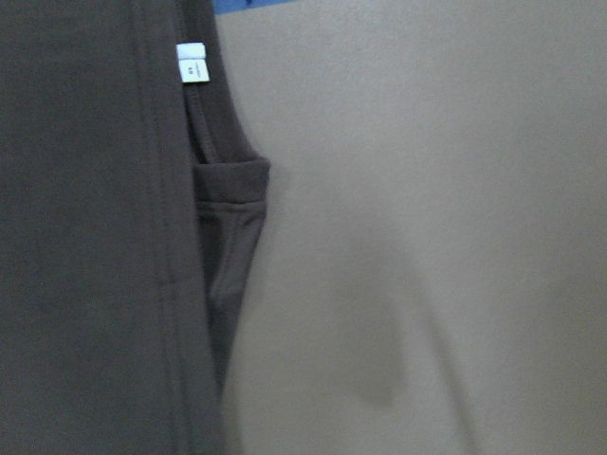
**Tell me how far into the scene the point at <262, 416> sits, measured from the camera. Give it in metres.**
Somewhere near 0.190 m.

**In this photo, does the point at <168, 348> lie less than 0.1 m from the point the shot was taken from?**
no

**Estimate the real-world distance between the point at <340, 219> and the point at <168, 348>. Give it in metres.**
Close to 0.094 m.

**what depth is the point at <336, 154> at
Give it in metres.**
About 0.202 m.

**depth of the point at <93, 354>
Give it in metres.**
Around 0.189 m.

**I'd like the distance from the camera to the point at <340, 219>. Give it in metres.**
I'd estimate 0.199 m.

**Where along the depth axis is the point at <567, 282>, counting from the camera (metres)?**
Around 0.199 m.

